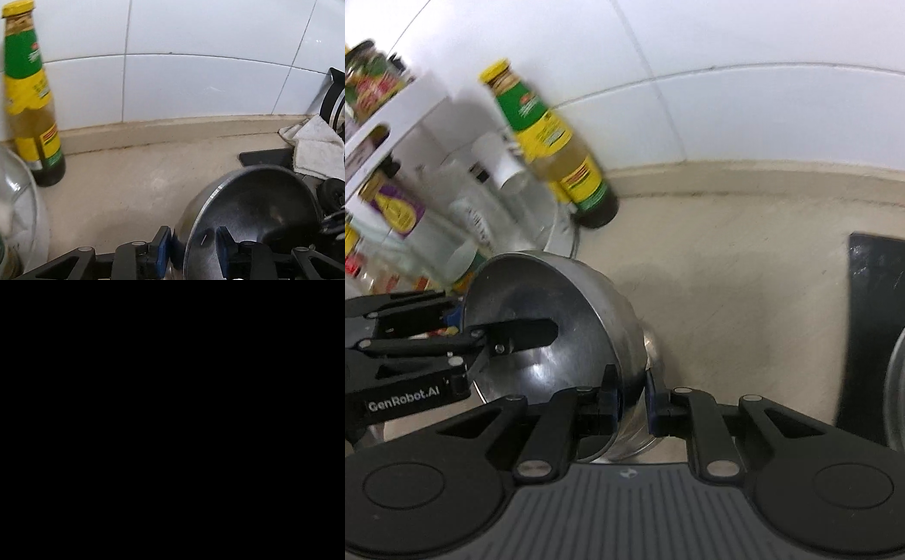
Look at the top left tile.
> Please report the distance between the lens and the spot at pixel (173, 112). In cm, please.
43.8 centimetres, roughly.
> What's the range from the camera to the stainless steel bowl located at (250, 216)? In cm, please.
Roughly 17.0 centimetres from the viewpoint.
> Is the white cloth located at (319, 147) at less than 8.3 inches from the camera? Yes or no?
No.
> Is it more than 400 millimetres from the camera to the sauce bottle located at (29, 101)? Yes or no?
No.
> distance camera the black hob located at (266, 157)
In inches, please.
The black hob located at (266, 157) sits about 18.0 inches away.
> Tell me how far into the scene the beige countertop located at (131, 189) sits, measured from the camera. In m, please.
It's about 0.361 metres away.
